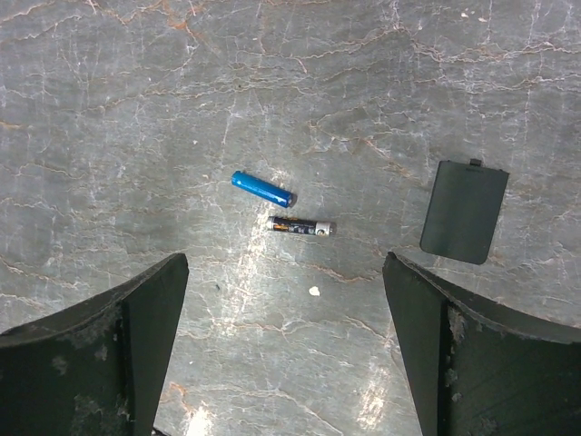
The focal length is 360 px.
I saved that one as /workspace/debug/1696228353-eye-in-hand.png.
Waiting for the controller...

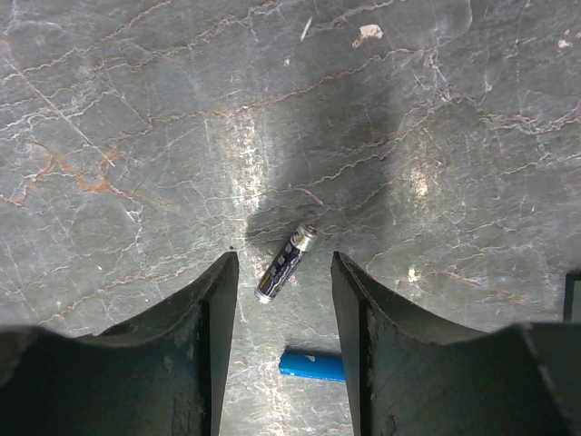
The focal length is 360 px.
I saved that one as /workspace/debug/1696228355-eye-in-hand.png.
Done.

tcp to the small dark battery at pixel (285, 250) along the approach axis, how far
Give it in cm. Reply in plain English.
Estimated 0.6 cm.
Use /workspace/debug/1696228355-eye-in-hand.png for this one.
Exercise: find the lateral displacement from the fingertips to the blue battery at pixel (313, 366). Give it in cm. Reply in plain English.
Estimate: 1.4 cm to the right.
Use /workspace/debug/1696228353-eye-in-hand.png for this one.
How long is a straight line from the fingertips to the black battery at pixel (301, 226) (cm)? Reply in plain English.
It measures 8.1 cm.
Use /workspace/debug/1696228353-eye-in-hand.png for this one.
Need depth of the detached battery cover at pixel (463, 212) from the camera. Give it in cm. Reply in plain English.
Somewhere near 20.8 cm.
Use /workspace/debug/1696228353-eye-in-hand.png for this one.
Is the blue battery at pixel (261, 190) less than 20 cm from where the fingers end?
yes
